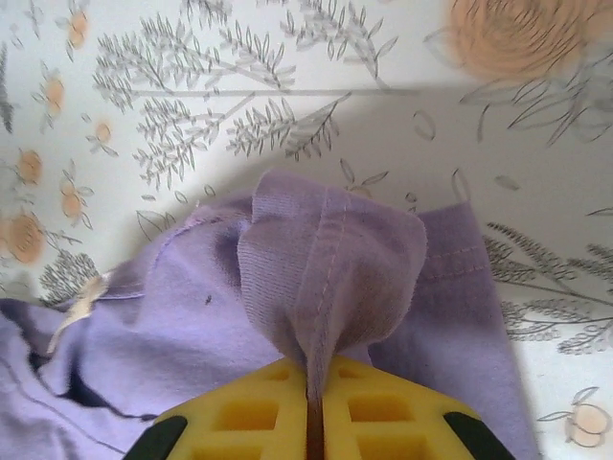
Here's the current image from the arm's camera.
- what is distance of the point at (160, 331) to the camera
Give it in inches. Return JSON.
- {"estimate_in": 5.0}
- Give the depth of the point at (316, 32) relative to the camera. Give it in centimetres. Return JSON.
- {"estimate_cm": 14.0}
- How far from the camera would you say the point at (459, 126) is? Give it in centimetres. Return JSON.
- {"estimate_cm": 12.3}
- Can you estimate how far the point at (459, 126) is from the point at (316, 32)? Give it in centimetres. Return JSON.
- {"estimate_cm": 6.4}
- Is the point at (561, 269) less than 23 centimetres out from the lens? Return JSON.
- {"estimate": true}
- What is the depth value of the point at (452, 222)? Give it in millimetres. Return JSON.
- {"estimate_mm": 122}
